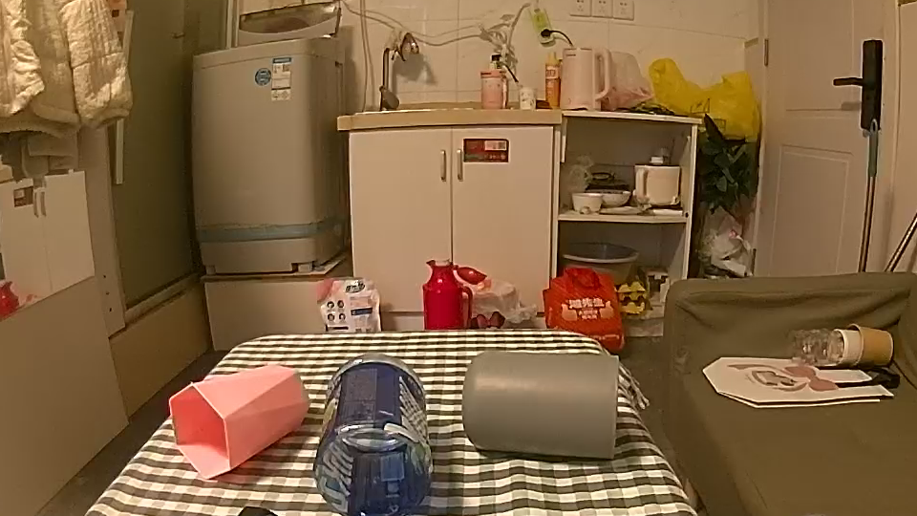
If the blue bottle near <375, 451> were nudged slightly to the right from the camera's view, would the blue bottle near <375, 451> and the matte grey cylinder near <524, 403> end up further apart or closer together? closer together
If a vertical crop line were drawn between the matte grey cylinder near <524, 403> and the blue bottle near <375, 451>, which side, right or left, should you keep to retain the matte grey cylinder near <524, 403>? right
